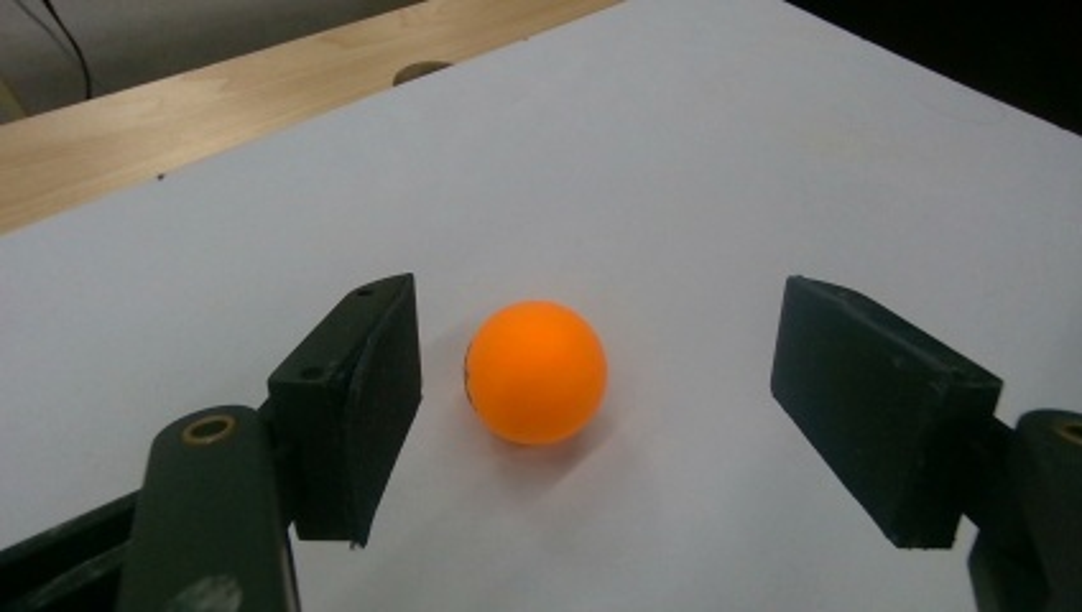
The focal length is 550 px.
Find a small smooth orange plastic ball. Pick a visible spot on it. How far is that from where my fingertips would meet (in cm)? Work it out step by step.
Where the fingertips would meet: pixel (591, 337), depth ≈ 11.2 cm
Small smooth orange plastic ball: pixel (534, 355), depth ≈ 14.3 cm
Ahead = object depth - fingertip depth = 14.3 - 11.2 = 3.1 cm
Right of the fingertips ≈ -1.2 cm
Down from the fingertips ≈ 0.7 cm
Straight-line distance = √(ahead² + right² + down²) = √(3.1² + (-1.2)² + 0.7²) = 3.4 cm
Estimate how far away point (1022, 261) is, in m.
0.244
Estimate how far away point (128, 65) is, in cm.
132.7
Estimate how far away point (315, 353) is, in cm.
7.5
